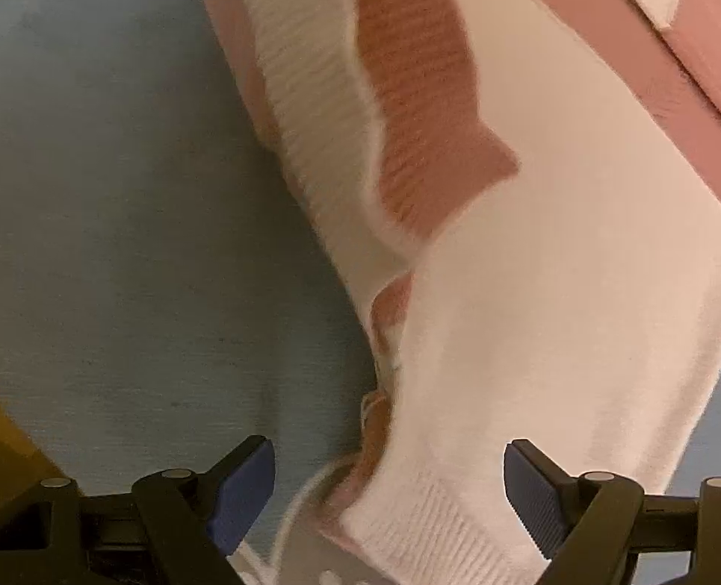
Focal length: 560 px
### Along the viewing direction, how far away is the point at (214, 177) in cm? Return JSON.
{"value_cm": 17.8}

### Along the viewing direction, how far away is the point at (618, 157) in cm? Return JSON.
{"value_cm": 24.3}

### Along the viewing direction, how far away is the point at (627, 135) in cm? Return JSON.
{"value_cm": 25.1}

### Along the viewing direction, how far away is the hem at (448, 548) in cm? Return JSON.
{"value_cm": 16.6}

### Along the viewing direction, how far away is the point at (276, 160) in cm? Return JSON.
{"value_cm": 18.7}

